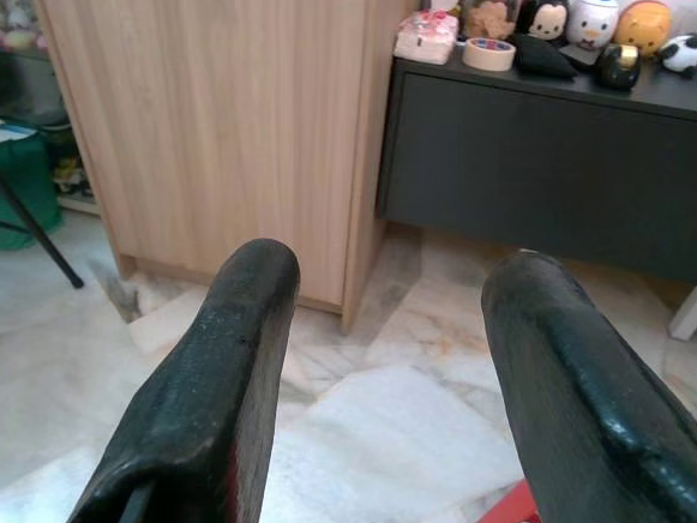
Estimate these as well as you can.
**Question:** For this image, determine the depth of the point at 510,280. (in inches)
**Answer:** 3.8 in

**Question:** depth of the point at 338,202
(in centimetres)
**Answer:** 89.5 cm

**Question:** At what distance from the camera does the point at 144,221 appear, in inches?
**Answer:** 41.5 in

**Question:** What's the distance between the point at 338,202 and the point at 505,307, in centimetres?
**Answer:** 81.0 cm

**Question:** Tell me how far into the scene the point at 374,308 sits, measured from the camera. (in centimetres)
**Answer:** 118.6 cm

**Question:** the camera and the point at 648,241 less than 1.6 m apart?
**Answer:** Yes

